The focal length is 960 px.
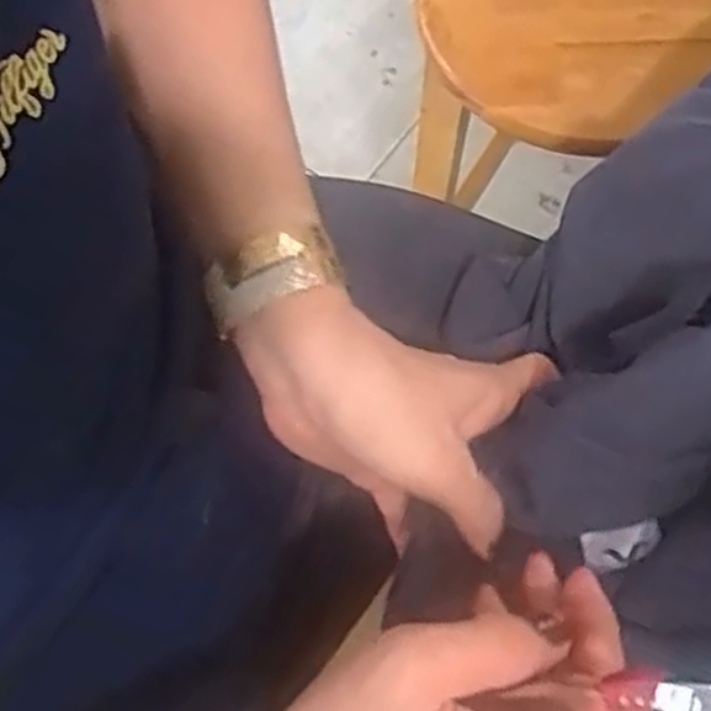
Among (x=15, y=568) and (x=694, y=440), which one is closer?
(x=15, y=568)

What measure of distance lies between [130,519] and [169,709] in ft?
0.359

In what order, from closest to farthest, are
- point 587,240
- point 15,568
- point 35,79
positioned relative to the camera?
point 35,79
point 15,568
point 587,240

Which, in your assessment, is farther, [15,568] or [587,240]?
[587,240]

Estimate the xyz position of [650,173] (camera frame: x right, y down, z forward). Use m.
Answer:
(0.145, -0.089, 0.452)

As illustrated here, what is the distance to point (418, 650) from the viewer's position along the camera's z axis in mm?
287

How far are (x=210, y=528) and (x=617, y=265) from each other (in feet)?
0.689

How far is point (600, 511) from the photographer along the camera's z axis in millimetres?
365

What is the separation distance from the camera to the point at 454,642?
0.952 ft

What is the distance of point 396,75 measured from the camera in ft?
4.571

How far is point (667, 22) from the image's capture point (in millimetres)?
671

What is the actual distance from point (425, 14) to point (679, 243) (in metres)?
0.357

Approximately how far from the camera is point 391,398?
1.129 ft

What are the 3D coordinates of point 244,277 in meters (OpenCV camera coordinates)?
(-0.038, -0.028, 0.346)

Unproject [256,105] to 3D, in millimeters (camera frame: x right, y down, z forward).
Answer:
(-37, -94, 357)

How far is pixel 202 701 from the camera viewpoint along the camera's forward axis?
437 millimetres

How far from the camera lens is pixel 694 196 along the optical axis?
17.35 inches

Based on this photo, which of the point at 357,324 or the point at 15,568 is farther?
the point at 357,324

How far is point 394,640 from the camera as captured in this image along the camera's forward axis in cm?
29.0

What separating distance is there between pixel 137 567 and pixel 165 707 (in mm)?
81

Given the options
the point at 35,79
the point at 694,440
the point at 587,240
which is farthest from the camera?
the point at 587,240

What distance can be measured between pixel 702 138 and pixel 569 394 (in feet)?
0.603

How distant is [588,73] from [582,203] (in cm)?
26.1
